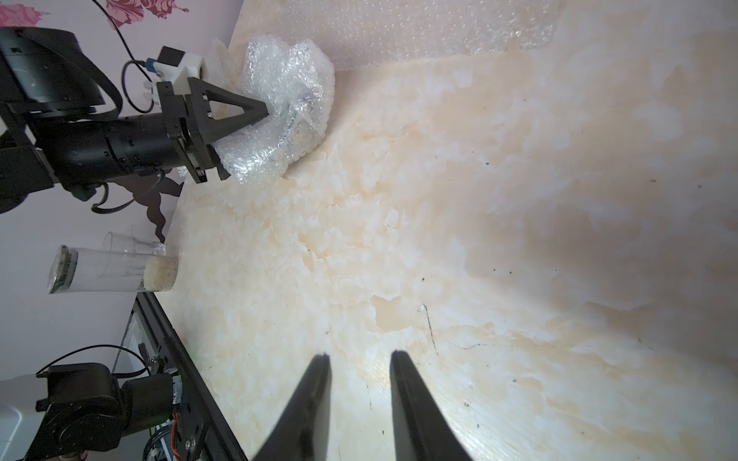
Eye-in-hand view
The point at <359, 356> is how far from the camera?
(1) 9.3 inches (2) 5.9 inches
(1)
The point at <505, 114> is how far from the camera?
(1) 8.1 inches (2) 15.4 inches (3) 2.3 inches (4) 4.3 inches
(1)
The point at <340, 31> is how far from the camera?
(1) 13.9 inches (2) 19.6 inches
(1)
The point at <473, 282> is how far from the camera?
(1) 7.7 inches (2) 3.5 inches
(1)
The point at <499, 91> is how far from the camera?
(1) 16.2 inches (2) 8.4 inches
(2)
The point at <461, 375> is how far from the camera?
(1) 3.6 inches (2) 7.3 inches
(2)
